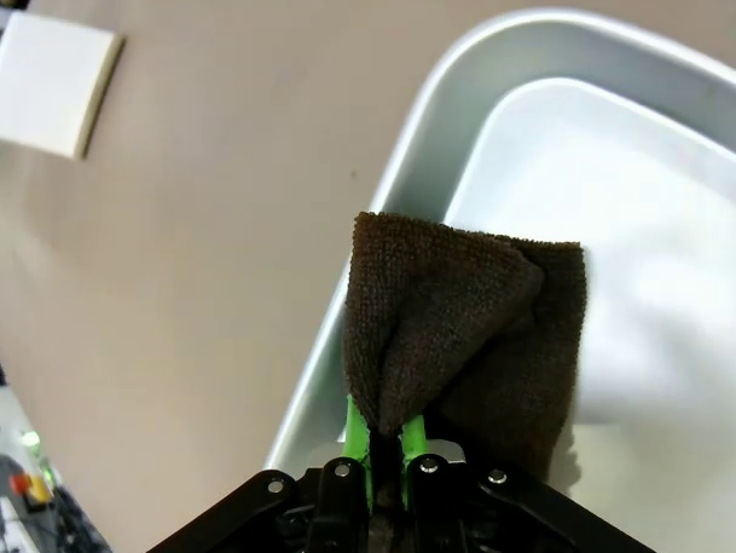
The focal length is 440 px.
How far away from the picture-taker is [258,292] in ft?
0.682

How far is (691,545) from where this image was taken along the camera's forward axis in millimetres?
113

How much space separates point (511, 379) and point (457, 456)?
4.0 cm

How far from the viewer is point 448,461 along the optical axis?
10.6 cm

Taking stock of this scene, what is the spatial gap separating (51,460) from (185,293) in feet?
1.091

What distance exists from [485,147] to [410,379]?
8.8 centimetres

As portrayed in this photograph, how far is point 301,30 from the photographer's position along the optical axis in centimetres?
19.7

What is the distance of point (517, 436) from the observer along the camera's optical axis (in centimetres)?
13.7

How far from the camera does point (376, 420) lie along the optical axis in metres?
0.124

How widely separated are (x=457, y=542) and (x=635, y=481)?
9.7 centimetres

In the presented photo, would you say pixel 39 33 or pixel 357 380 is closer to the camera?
pixel 357 380

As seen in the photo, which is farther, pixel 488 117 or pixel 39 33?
pixel 39 33

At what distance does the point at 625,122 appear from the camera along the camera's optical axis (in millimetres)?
130

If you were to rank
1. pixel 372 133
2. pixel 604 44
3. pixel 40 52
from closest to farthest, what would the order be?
1. pixel 604 44
2. pixel 372 133
3. pixel 40 52

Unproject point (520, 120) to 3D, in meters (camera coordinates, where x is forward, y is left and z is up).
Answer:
(0.147, -0.055, 0.057)

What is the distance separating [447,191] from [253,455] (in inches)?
6.37

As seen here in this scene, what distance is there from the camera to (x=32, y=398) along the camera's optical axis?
0.377 metres

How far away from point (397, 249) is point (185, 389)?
174 millimetres

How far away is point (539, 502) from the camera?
8.5 centimetres

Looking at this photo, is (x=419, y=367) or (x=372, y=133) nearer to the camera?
(x=419, y=367)

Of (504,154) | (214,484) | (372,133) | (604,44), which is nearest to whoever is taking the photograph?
(604,44)

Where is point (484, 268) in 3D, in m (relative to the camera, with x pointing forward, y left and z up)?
(0.126, -0.034, 0.003)

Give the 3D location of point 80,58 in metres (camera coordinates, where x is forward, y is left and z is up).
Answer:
(0.268, 0.229, 0.175)
